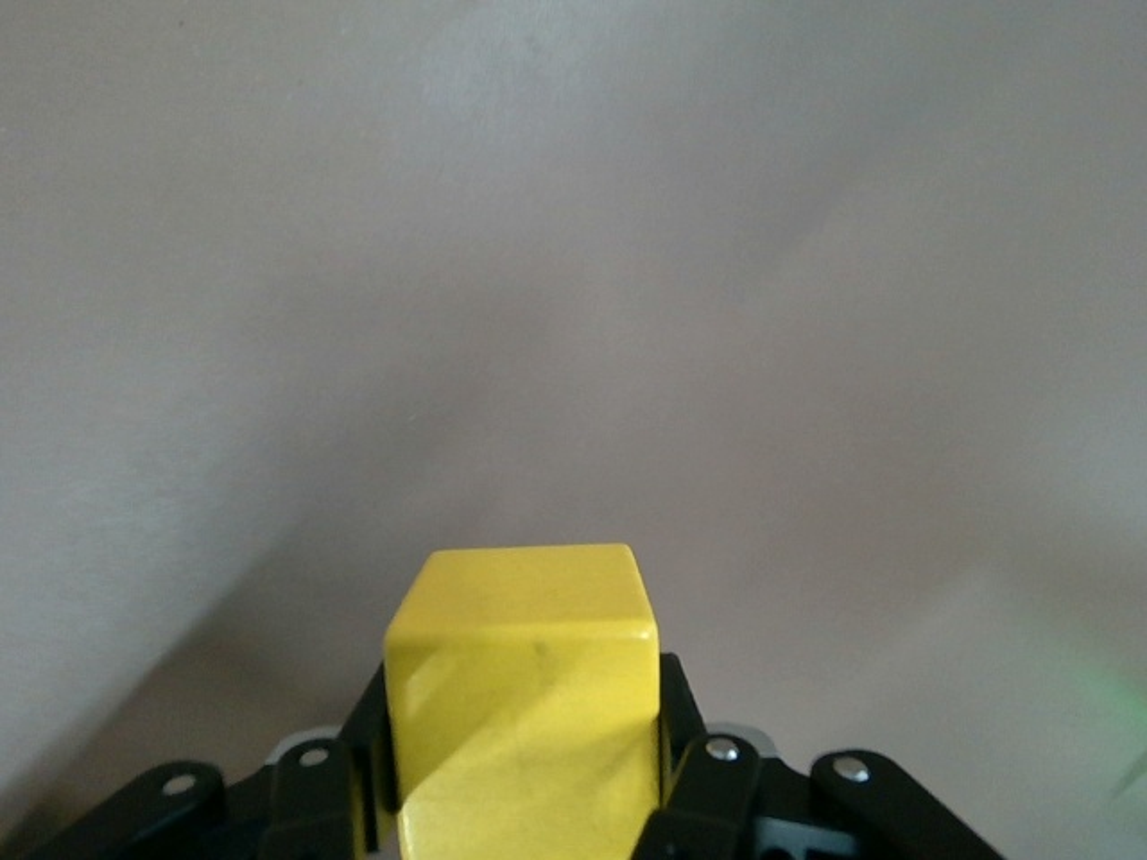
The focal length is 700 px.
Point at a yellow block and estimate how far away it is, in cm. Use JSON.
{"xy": [520, 649], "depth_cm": 12.9}
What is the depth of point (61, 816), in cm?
36.2
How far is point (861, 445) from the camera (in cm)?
37.9
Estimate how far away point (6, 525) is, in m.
0.31
